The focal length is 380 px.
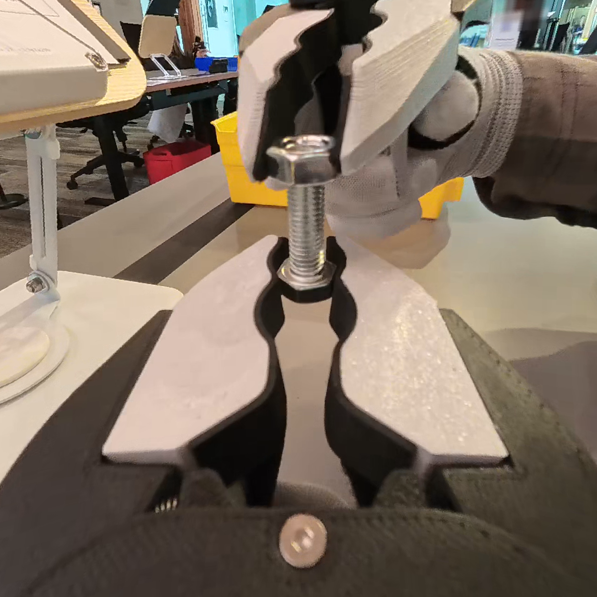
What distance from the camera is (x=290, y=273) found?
0.109 m

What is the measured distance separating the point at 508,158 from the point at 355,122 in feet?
0.577

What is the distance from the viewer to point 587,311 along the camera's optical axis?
304mm

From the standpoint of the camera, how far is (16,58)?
0.603ft

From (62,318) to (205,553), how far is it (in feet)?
1.005

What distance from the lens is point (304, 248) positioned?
0.103 m

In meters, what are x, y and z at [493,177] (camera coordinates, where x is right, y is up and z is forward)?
(0.122, 0.077, 0.232)

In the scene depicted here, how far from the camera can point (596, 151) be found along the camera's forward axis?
206mm

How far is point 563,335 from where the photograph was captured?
282mm

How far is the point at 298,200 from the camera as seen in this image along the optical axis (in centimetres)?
9.6

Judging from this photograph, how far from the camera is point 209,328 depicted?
0.089m

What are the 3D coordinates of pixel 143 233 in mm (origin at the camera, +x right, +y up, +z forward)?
(-177, 78, 439)

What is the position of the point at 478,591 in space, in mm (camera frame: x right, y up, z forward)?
(21, -34, 47)

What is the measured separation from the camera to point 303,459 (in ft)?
0.680
